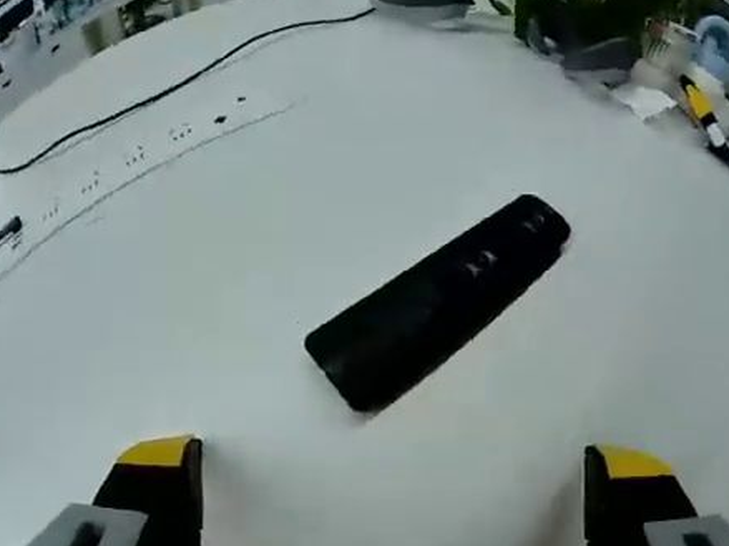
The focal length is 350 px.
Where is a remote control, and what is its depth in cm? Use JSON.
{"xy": [437, 301], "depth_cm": 14.8}
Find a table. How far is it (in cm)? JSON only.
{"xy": [180, 261], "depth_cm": 16.1}
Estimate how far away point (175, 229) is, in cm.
17.2
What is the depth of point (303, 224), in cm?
18.3
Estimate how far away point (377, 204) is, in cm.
19.6
